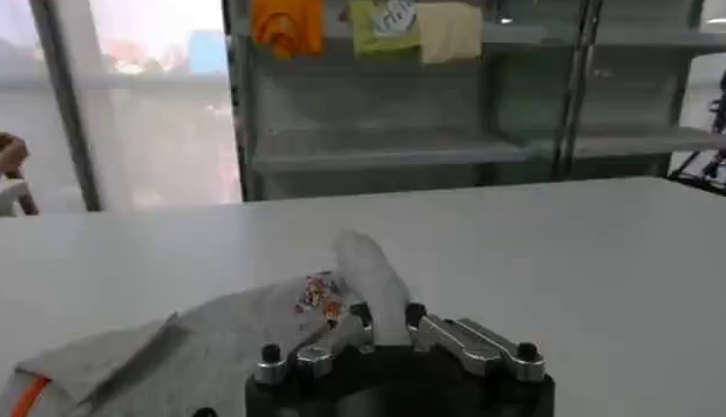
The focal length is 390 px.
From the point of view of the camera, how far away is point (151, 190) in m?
1.698

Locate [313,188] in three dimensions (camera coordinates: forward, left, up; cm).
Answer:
(155.5, 19.8, 8.2)

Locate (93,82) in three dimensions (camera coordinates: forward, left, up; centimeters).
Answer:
(152.8, 106.8, 49.8)

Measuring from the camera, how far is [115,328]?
0.310 meters

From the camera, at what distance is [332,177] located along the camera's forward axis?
1553 millimetres

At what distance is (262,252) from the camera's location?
438 millimetres

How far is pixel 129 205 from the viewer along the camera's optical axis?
1.702 m

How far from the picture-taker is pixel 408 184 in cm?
162.8

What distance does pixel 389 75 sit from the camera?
4.902 ft

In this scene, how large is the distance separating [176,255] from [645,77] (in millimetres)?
2030

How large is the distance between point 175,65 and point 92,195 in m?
0.663

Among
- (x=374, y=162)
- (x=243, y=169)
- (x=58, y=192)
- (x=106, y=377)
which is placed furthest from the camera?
(x=58, y=192)

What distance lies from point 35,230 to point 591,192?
83.3 cm

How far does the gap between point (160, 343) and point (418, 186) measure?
1.418 m

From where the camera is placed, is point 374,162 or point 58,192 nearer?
point 374,162

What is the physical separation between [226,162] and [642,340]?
1.664 m

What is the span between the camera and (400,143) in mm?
1309

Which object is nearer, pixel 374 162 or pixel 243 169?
pixel 243 169

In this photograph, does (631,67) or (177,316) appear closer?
(177,316)

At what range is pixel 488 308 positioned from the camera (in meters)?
0.340

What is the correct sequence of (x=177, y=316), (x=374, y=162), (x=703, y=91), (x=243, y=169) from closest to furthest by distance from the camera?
1. (x=177, y=316)
2. (x=243, y=169)
3. (x=374, y=162)
4. (x=703, y=91)

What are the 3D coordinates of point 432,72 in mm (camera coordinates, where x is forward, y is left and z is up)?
(1522, -271, 535)

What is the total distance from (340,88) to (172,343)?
1312 millimetres
